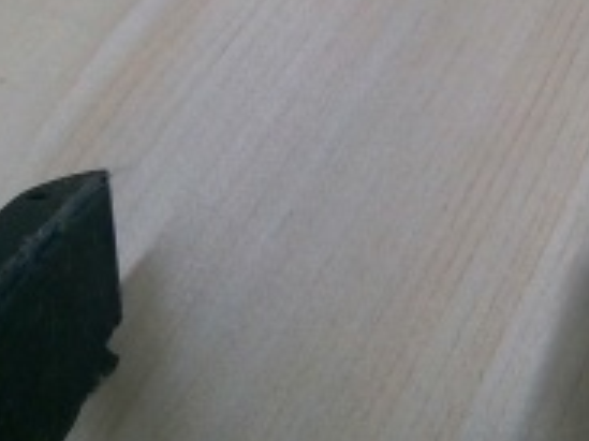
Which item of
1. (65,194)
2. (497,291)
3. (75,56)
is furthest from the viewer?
(75,56)

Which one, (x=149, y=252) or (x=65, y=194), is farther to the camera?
(x=149, y=252)

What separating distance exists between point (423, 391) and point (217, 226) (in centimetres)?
3.9

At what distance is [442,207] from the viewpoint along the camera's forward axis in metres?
0.110

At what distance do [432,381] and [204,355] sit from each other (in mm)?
33

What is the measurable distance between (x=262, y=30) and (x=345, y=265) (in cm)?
4.7

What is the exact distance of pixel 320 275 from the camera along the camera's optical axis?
10.7 cm

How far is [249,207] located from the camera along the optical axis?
11.1 centimetres

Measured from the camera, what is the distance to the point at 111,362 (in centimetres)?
10.2

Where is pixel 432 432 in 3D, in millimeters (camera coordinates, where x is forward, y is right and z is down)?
(97, 19, 29)

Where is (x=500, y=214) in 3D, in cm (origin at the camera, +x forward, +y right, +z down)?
(10.9, 3.3, -0.1)

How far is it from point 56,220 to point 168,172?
0.127ft

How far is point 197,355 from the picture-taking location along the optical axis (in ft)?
0.337

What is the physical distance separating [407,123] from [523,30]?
3.0 cm

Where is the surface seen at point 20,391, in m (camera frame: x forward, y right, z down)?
(0.070, -0.026, 0.016)

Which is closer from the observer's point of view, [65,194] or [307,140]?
[65,194]

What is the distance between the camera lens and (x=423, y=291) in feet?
0.344

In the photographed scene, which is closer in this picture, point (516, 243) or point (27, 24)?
point (516, 243)

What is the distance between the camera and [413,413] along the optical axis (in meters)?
0.098

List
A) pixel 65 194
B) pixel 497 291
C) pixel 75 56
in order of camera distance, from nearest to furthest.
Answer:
pixel 65 194
pixel 497 291
pixel 75 56

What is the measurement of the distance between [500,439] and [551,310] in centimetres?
2.0

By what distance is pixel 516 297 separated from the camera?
10.4 cm

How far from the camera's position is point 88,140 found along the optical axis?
0.118 metres
